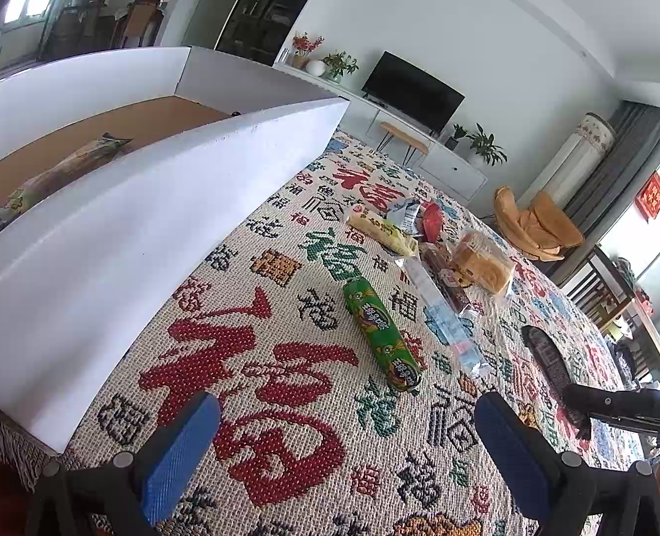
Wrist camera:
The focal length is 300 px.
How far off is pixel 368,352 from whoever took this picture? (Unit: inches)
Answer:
It's roughly 8.4 inches from the lens.
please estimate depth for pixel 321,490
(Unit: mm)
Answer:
126 millimetres from the camera.
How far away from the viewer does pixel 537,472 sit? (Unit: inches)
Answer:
Depth: 2.1 inches.
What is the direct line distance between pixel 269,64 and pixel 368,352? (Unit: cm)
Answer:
334.2 centimetres or so.
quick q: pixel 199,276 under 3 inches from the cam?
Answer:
no
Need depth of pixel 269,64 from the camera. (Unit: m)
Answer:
Estimated at 2.624 metres.
